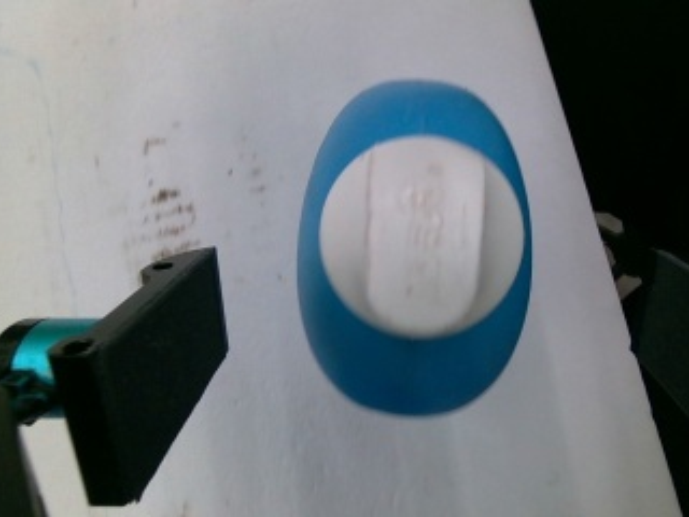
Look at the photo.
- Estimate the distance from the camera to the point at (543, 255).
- ~0.256 metres.
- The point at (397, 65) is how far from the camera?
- ~0.281 metres.
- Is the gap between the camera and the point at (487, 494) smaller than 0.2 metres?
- No.
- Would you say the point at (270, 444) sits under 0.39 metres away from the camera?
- Yes.
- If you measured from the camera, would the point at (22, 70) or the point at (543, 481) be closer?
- The point at (543, 481).
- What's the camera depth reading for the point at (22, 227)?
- ~0.289 metres.
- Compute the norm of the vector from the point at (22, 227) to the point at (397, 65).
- ~0.240 metres.
